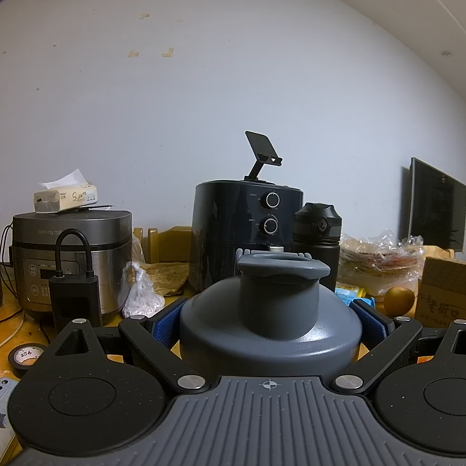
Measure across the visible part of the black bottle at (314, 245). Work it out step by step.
True size ~ 7.0 cm
Edges: (291, 243), (339, 248)
Size in the image = sqrt((339 - 291)**2 + (248 - 243)**2) = 48 px
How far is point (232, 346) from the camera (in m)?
0.085
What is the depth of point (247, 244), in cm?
57.5
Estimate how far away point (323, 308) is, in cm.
10.2
